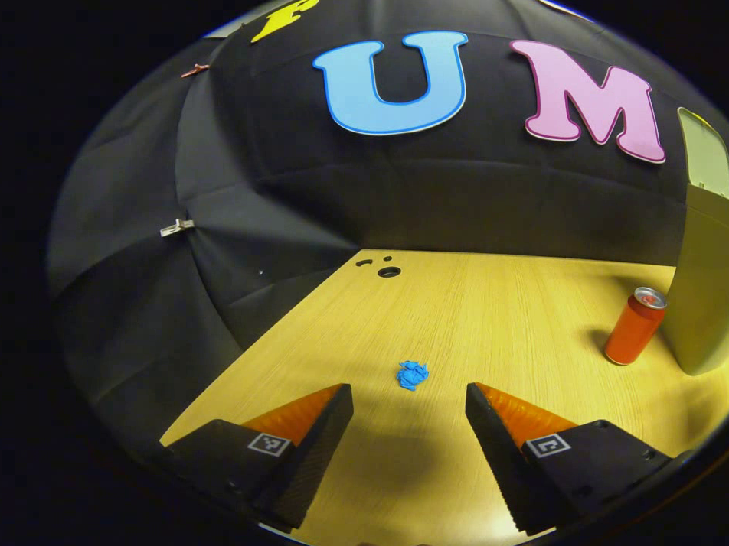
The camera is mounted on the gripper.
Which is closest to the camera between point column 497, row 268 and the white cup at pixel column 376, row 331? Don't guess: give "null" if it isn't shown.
null
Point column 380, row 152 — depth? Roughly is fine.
It's 48 cm away.
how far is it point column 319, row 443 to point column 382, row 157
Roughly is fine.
Somewhere around 55 cm.
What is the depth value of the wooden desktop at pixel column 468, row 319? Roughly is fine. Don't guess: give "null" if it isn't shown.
Looks like 35 cm.
